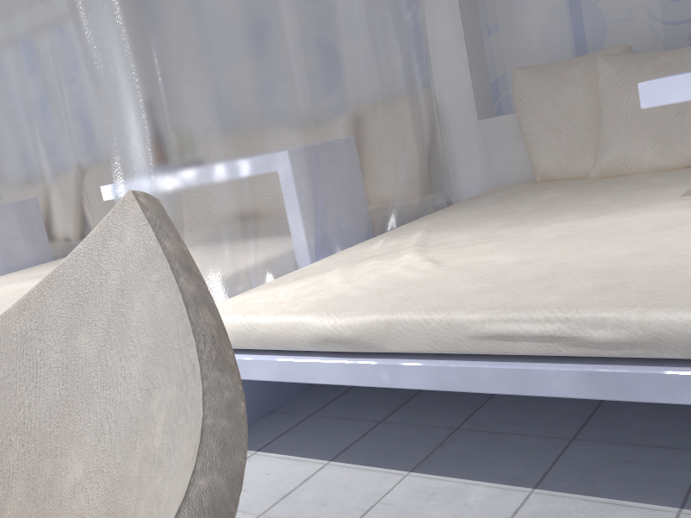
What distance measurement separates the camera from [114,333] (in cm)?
96

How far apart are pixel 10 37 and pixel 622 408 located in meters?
3.71

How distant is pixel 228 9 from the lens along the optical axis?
92.1 inches

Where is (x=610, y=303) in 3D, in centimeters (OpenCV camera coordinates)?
(46, 8, 134)

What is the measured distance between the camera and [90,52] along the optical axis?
78.1 inches

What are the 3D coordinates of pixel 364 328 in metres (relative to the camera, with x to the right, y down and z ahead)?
(0.04, 0.15, 1.59)

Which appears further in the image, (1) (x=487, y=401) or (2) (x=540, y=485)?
(1) (x=487, y=401)

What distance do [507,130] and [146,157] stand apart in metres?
1.92

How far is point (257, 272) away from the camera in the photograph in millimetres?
2413

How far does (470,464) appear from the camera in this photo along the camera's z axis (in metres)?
1.73

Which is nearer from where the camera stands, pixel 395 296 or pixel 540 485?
pixel 540 485

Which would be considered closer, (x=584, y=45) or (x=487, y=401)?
(x=487, y=401)

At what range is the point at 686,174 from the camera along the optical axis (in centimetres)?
266

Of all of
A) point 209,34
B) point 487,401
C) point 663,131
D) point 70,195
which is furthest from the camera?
point 70,195

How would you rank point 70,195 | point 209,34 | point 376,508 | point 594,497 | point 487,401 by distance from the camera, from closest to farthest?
point 594,497 → point 376,508 → point 487,401 → point 209,34 → point 70,195

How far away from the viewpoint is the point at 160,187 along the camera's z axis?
80.1 inches

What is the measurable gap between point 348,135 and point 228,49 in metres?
0.64

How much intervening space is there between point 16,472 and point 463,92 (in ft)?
9.49

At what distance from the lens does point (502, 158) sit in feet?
11.4

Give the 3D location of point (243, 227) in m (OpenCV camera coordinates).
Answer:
(-0.31, -0.10, 2.30)

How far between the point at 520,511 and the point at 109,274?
938mm

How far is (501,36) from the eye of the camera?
11.7ft

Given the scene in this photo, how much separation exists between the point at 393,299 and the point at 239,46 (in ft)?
3.67
